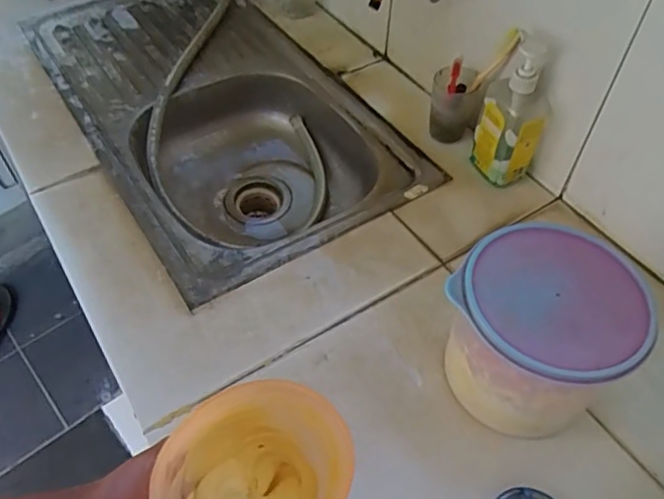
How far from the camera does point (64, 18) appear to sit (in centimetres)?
107.3

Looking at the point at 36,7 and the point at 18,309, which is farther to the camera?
the point at 18,309

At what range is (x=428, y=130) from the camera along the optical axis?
0.872 meters

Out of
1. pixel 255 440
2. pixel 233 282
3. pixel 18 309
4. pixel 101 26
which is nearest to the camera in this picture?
pixel 255 440

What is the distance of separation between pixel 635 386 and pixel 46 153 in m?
0.827

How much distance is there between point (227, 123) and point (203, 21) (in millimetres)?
233

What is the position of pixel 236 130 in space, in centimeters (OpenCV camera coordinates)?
(-16.8, -20.8, 101.6)

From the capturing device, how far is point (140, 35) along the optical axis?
1020 millimetres

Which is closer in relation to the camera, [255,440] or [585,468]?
[255,440]

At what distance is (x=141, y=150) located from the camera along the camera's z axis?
3.003 feet

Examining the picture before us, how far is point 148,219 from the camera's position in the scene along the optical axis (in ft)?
2.509

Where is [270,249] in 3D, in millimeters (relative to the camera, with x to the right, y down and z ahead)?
(-79, 1, 741)

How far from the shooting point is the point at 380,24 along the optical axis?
37.64 inches

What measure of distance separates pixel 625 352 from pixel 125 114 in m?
0.773

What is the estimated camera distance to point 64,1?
1.127 meters

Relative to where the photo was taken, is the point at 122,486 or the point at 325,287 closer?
the point at 122,486

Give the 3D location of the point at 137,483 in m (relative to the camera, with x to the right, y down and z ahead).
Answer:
(-0.129, 0.154, 0.381)

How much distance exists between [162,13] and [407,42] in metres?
0.493

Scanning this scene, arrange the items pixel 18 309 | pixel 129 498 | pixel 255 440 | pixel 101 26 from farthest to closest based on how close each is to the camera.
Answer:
pixel 18 309
pixel 101 26
pixel 255 440
pixel 129 498

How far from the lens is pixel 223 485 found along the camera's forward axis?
39.6cm

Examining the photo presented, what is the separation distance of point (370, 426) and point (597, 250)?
0.282 meters

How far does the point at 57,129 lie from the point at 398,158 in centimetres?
51.6

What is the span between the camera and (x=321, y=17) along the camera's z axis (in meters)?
1.073
